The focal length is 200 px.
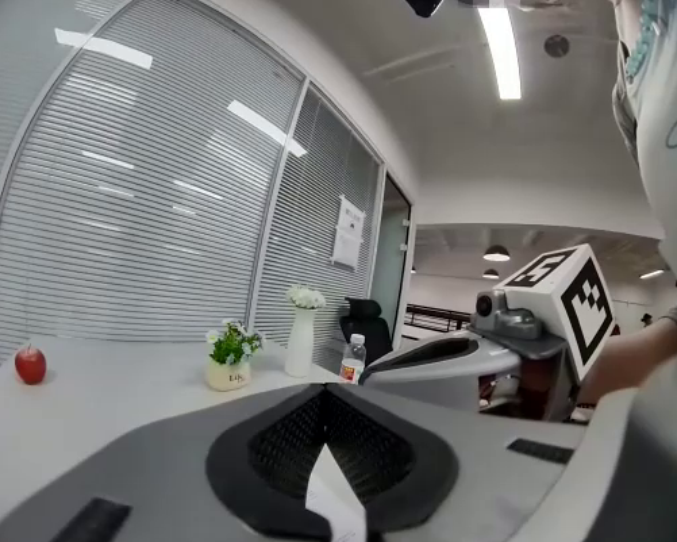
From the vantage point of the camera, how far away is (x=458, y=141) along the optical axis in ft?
8.46

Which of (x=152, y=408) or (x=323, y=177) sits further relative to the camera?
(x=323, y=177)

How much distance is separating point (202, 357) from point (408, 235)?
2715 mm

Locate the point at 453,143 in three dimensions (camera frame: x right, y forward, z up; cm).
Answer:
(175.2, 262.8, 192.7)

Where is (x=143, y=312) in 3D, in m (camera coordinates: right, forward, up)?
(-0.735, 0.572, -0.153)

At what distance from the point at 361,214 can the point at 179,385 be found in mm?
1623

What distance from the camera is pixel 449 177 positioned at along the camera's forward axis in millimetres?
2623

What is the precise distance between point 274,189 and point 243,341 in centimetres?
80.1

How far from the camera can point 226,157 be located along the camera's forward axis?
0.80 meters

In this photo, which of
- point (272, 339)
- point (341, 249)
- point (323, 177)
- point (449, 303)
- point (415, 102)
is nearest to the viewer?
point (272, 339)

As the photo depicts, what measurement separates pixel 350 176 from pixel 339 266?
29.43 inches

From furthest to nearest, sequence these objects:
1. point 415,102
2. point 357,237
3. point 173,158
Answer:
point 415,102 → point 357,237 → point 173,158

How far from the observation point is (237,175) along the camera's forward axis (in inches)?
33.73

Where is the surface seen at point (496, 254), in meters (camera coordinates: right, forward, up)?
(2.985, 3.356, 0.329)

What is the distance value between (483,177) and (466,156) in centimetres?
44.2

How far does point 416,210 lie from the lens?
2808 mm

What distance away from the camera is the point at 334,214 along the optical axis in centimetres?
144.5

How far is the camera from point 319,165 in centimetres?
129.6

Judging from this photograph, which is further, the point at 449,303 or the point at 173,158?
the point at 449,303

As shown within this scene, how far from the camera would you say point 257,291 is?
95.4 centimetres

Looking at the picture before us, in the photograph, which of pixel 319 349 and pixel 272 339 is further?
pixel 319 349

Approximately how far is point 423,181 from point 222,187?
9.474 feet

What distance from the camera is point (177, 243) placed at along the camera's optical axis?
2.217 ft
